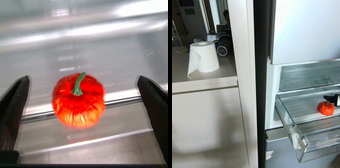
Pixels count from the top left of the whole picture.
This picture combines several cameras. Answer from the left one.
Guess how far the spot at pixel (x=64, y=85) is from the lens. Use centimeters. 20.7
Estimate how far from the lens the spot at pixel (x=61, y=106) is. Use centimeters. 20.0
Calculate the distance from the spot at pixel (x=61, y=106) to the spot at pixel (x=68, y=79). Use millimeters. 38
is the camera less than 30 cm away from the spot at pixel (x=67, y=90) yes
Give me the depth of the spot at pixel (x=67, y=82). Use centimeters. 20.6
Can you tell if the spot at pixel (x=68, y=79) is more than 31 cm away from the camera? no
